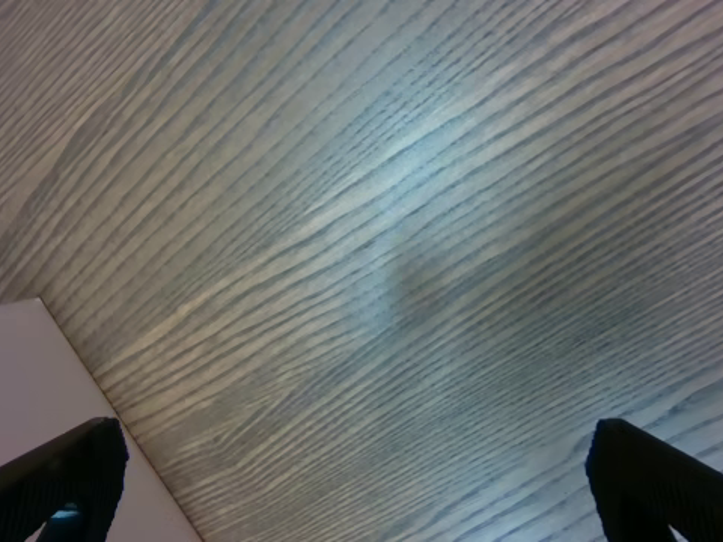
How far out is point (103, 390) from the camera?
11.68 inches

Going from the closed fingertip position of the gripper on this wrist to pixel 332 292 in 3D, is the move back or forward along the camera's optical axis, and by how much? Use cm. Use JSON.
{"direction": "forward", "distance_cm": 15.9}

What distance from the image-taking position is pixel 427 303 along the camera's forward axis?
243 mm

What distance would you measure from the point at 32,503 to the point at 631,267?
228 millimetres

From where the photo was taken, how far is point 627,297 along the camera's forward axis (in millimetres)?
222

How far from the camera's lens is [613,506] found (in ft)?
0.28

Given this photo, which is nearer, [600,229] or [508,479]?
[600,229]

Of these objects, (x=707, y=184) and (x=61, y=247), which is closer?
(x=707, y=184)

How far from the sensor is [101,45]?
0.875ft

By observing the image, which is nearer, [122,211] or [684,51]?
[684,51]

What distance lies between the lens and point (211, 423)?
282mm

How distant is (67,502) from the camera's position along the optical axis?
0.256ft

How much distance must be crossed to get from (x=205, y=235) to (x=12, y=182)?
136 millimetres

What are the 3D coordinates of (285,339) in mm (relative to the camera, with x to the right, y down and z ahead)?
(-41, 37, 264)

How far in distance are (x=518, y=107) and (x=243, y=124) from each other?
13.7cm

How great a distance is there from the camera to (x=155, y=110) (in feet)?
0.87

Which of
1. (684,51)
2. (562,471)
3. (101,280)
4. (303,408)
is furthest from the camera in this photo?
(101,280)

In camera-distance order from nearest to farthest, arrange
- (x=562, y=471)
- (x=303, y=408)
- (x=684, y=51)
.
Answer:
(x=684, y=51)
(x=562, y=471)
(x=303, y=408)

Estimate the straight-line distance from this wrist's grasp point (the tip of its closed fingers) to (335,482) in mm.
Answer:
192

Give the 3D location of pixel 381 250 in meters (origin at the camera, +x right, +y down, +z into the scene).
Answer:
(0.010, -0.010, 0.245)

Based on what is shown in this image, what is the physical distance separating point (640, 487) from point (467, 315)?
0.16m

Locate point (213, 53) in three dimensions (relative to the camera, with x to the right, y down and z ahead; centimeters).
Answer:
(-7.8, -11.4, 25.2)

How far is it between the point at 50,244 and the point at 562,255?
290 millimetres

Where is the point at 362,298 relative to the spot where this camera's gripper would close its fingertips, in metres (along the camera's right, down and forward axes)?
(0.003, -0.020, 0.156)

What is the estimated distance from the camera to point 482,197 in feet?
0.76

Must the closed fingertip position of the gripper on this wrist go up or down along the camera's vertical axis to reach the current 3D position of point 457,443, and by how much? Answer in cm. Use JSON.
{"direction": "down", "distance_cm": 5.3}

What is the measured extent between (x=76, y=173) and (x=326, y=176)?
0.15 meters
